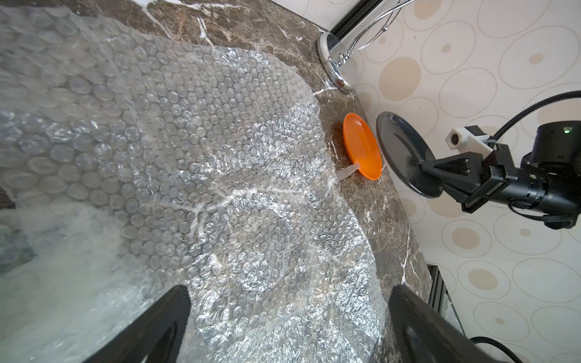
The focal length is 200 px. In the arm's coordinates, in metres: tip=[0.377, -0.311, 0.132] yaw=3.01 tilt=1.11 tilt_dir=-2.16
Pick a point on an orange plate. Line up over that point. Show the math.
Orange plate: at (358, 138)
Where the gripper would land: (197, 293)
Gap right in the image ≈ 0.295 m
Gap up in the image ≈ 0.288 m
Image right, in the arm's axes = (cos(yaw), sin(yaw)) = (cos(3.01), sin(3.01)) = (-0.991, 0.131)
Image up, in the arm's axes = (-sin(yaw), cos(yaw)) = (-0.131, -0.991)
Move = gap right × image right + gap up × image up = 0.295 × (-0.991, 0.131) + 0.288 × (-0.131, -0.991) = (-0.330, -0.247) m
Target = tip + move = (0.377, -0.311) + (-0.330, -0.247) = (0.047, -0.558) m
Distance to move = √((-0.330)² + (-0.247)²) = 0.412 m
Lined up before the move (within 0.02 m)? 0.412 ≥ 0.02, so no
